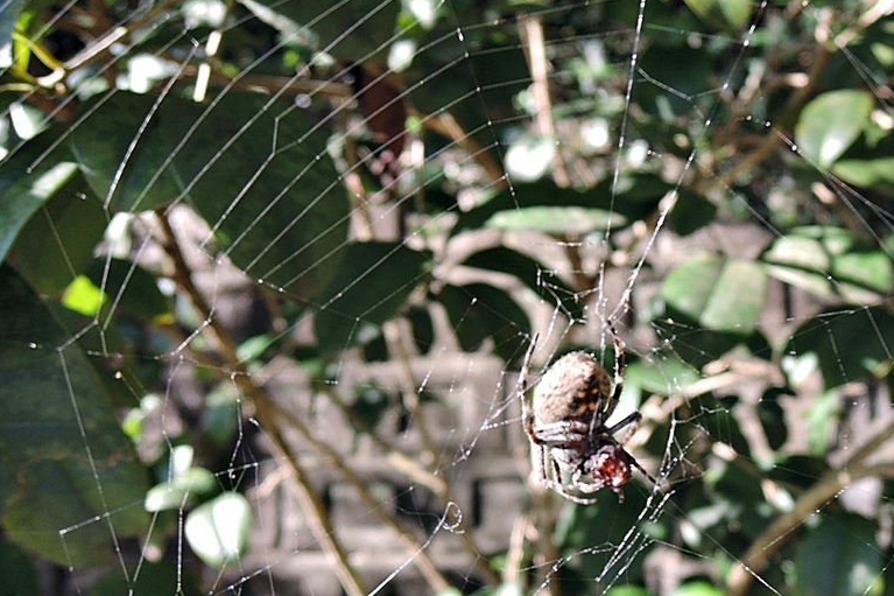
Q1. How distant is point (225,525) from the brown branch located at (286,460) in inches? Just the number.
A1. 0.9

Q2. So how far is the green leaf located at (224,177) from point (434,85) in inches? Just the number.
A2. 3.8

Q3. Say the depth of the brown branch located at (286,460). (Unit: inches) Just the number.
A3. 15.0

Q4. From where this photo was taken, how far away is the green leaf located at (224,177) in inches? Just the number.
A4. 11.4

Q5. need distance point (815,565) to point (225,131)
(Unit: inches) Just the number.
A5. 6.7

Q6. Does point (434,85) lie beyond 6.9 inches of the camera?
A6. yes

